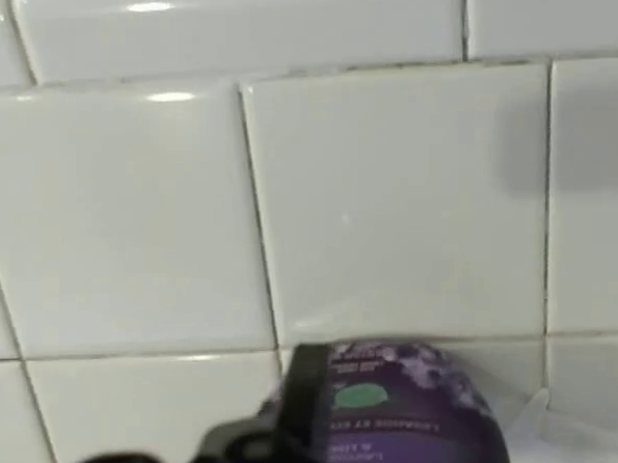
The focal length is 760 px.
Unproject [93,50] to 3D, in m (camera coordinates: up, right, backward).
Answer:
(0.064, -0.076, -0.288)

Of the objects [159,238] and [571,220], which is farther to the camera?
[159,238]

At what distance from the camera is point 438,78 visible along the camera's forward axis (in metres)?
0.27

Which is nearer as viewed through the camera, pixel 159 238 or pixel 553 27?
pixel 553 27

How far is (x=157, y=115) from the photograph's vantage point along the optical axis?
294mm

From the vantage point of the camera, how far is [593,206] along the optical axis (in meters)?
0.28

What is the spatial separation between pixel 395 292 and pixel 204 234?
79mm

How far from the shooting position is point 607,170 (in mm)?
277

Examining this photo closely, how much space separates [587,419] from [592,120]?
130 mm

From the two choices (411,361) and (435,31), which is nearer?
(435,31)

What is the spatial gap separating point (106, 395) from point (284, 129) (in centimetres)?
14.6

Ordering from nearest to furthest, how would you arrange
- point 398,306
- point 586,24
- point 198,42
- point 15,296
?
point 586,24 < point 198,42 < point 398,306 < point 15,296

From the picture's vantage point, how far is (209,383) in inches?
13.14

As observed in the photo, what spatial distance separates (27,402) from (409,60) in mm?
224

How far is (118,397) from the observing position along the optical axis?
343 millimetres

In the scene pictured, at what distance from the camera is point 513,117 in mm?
275

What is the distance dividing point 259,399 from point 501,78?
169 mm

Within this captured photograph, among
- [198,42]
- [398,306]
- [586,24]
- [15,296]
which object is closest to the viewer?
[586,24]

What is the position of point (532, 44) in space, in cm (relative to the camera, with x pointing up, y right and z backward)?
(6.6, 7.8, -26.5)

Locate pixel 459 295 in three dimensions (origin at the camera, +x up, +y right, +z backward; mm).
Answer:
(-26, 61, -303)

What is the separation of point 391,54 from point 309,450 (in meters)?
0.18

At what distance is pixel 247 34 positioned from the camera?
10.97 inches

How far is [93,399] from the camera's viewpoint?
1.131 feet
